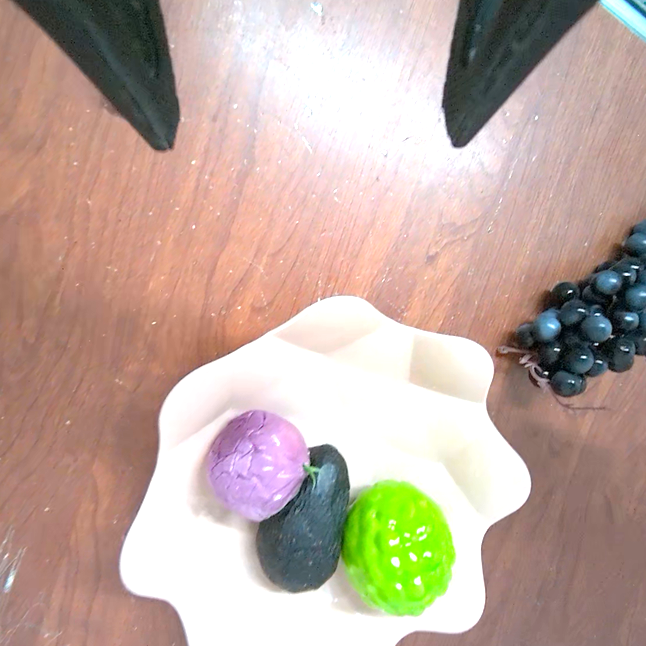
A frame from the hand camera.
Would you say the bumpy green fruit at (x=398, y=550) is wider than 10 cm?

No.

